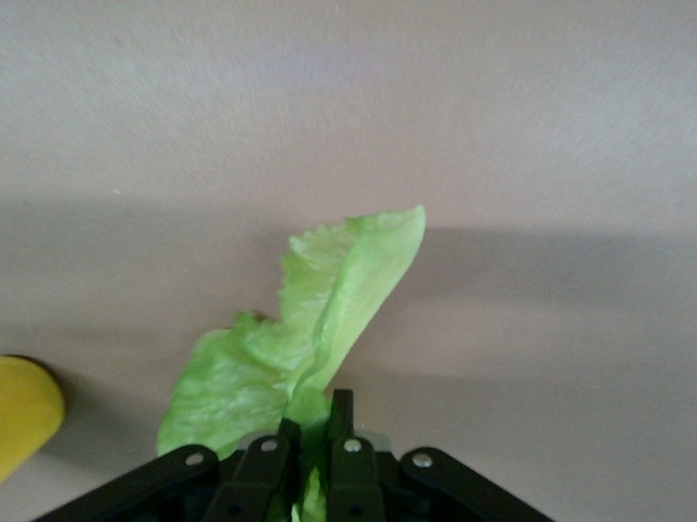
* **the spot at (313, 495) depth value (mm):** 121
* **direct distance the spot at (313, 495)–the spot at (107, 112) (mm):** 151
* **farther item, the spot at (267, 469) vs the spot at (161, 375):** spot at (161, 375)
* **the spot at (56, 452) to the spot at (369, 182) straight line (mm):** 180
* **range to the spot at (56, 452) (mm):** 184
